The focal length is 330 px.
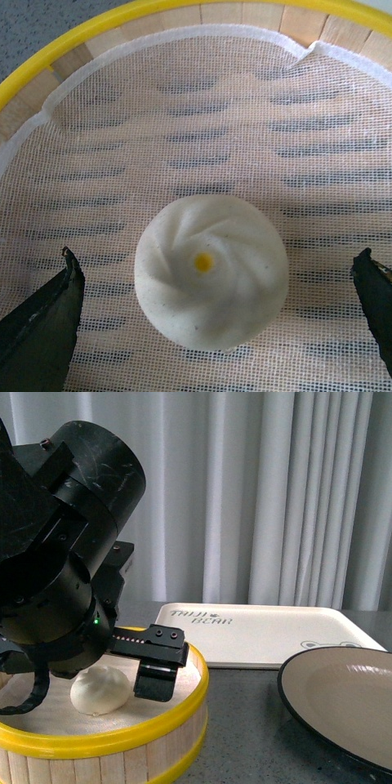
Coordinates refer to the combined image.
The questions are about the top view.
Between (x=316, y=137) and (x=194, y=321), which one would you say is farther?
(x=316, y=137)

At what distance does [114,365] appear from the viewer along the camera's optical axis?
0.415 ft

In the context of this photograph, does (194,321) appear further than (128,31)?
No

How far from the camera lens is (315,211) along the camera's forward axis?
0.140 metres

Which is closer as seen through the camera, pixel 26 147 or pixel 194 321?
pixel 194 321

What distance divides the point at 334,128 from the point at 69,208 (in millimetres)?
125

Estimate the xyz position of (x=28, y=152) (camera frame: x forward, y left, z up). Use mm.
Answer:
(143, 75, 19)

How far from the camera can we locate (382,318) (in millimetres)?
84

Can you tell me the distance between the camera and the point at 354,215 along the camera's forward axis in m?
0.138

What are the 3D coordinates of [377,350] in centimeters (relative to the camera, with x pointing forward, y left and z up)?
(8.6, -4.8, -4.1)

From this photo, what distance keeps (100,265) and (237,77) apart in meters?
0.107

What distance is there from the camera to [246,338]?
0.341 ft

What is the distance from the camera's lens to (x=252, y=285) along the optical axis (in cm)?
10.2

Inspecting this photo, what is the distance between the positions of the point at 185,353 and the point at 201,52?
0.430 feet

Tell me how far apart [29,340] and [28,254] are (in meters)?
0.084

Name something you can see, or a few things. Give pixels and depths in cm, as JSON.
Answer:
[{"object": "cream-white bun", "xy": [209, 269], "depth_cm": 10.1}]

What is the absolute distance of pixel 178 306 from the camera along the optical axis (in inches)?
3.98

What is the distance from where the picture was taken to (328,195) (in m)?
0.141
